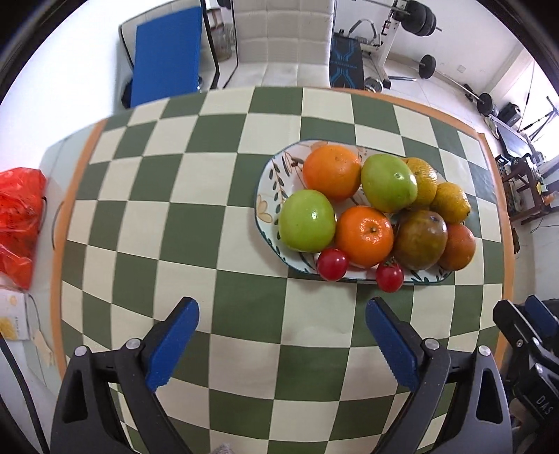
Does point (217, 302) sit beyond the 600 millimetres mark from the camera? True or false?
Answer: false
Find the distance between point (353, 129) and point (217, 302). A rough figure will do. Say it as you would aloud.
Answer: two hundred ninety-four millimetres
What's the camera's distance to point (187, 257)? A rough figure will do. Say it as you would aloud.
Answer: two hundred thirty-five millimetres
what depth is point (353, 129) at
A rough figure will do. Say it as you would aloud.
Answer: two hundred seventy-one millimetres
For this image, determine the depth of point (158, 228). A rough figure will do. Say it as you would aloud.
Answer: two hundred forty-three millimetres
How far away does point (227, 232) sit from the point where this was shot? A rough figure will do. Say it as you would aloud.
Answer: two hundred forty-one millimetres
How far does point (336, 305) lie from the point of view of this shot? A rough figure will do. Say it as you would aloud.
Answer: two hundred twenty-three millimetres
